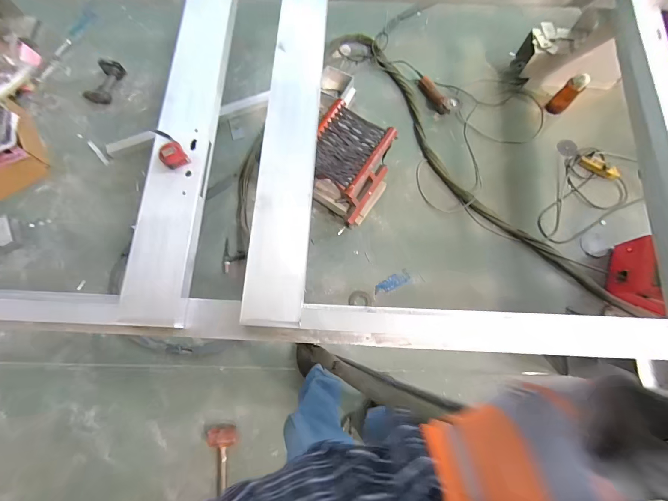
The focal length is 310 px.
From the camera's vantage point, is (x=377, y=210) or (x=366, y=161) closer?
(x=366, y=161)

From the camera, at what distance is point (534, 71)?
1.671 metres

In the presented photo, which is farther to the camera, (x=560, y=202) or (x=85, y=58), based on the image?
(x=85, y=58)

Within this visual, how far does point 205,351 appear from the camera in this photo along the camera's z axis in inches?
50.85

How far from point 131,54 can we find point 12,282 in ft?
4.731

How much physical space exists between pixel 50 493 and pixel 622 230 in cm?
243.0

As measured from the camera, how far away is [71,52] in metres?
1.688

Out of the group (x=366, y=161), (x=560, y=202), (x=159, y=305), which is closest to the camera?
(x=159, y=305)

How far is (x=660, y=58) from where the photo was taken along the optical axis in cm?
117.3

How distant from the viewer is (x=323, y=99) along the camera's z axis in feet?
4.837

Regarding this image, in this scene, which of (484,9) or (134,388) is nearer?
(134,388)

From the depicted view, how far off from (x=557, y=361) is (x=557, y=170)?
34.91 inches

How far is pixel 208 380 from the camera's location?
4.212ft

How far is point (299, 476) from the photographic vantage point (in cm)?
23.0

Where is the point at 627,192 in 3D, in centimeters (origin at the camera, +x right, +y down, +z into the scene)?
(134.4, -26.6, 143.8)

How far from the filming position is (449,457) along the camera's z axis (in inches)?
7.98

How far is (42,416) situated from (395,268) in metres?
1.492

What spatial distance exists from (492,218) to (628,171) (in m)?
0.639

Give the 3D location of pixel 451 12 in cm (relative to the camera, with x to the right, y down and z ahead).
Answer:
(59.4, -120.9, 159.0)

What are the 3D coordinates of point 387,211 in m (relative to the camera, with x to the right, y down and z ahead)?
(0.240, -0.176, 1.411)

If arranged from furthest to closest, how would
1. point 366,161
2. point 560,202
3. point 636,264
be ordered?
1. point 560,202
2. point 636,264
3. point 366,161

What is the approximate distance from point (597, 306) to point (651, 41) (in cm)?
104.7

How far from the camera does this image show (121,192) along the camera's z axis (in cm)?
148.8
